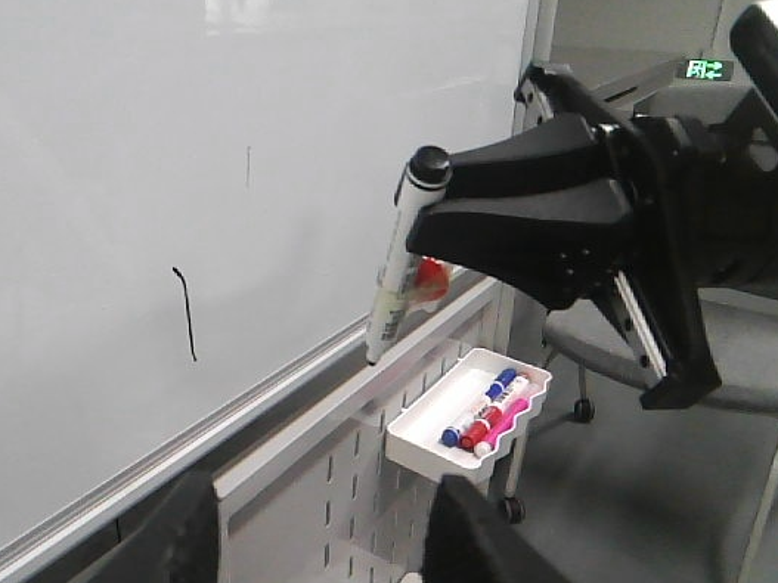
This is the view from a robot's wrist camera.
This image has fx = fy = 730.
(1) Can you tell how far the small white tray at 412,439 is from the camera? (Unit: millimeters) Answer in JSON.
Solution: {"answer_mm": 627}
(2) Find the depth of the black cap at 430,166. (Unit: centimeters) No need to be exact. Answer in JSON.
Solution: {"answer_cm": 25}
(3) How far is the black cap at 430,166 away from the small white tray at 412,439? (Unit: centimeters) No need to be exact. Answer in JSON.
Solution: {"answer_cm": 41}
